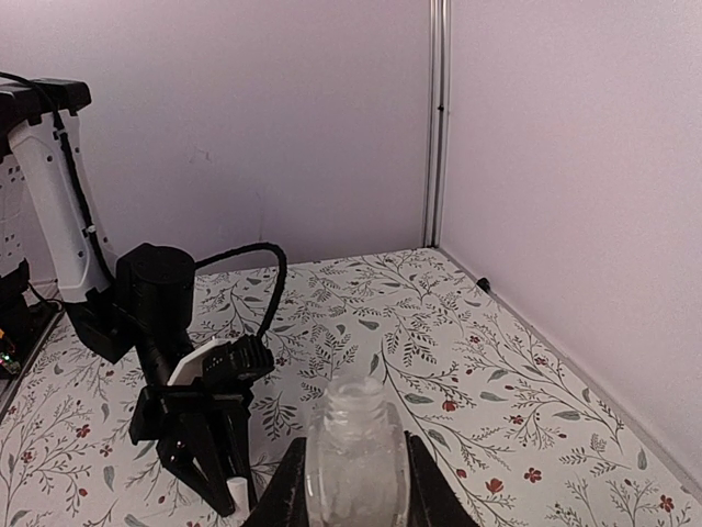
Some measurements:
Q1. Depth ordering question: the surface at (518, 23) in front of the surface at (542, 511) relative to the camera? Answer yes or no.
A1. no

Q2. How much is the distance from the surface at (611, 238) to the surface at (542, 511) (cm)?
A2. 30.1

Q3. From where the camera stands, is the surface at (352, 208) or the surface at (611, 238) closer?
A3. surface at (611, 238)

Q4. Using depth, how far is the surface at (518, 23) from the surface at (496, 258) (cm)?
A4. 38.0

